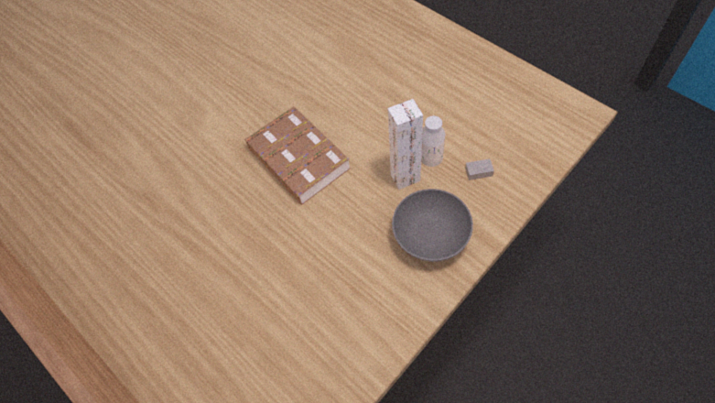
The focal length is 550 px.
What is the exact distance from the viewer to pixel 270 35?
4.193 ft

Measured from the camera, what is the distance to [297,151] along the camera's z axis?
1.069 m

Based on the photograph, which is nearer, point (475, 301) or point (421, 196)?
point (421, 196)

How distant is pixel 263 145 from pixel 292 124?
7.3 centimetres

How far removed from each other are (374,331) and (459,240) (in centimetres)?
21.6

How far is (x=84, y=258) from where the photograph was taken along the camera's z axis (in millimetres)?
1027

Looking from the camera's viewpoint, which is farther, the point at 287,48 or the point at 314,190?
the point at 287,48

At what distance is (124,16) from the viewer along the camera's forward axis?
4.414 ft

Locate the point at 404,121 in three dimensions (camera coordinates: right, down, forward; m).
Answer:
(0.074, -0.127, 0.874)

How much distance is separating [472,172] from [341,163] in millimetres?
249

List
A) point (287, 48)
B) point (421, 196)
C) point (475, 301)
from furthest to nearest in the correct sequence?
1. point (475, 301)
2. point (287, 48)
3. point (421, 196)

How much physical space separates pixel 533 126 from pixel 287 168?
0.495 m

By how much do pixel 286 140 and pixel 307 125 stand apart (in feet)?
0.171

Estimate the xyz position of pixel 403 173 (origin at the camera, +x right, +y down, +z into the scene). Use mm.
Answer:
(83, -51, 1004)

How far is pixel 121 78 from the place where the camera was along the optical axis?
124.5cm

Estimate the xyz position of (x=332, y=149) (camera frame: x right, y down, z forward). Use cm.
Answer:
(-4.7, -10.0, 106.5)

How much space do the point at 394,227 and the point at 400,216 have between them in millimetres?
39

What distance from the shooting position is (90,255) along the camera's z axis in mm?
1029

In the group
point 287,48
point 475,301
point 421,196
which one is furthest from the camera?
point 475,301

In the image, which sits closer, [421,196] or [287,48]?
[421,196]

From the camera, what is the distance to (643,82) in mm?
2194

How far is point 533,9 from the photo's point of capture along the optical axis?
2.495m

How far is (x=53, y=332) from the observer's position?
31.81 inches
